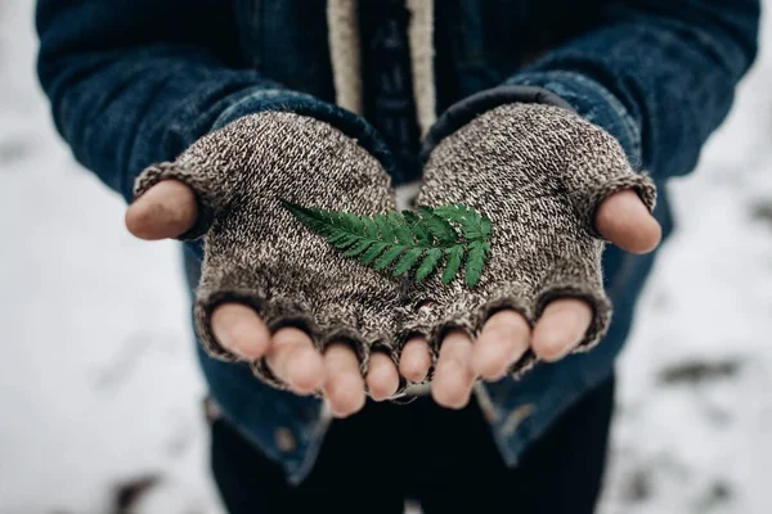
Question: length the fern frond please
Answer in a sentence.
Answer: The maximum extent of the fern frond is roughly 9.7 cm.

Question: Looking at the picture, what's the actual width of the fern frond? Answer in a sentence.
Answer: Width-wise, the fern frond comes in at 2.9 cm.

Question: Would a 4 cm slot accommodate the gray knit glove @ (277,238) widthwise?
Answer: Nope.

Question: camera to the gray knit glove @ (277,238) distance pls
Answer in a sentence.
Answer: Seen from the camera, the gray knit glove @ (277,238) lies at a depth of 39.6 cm.

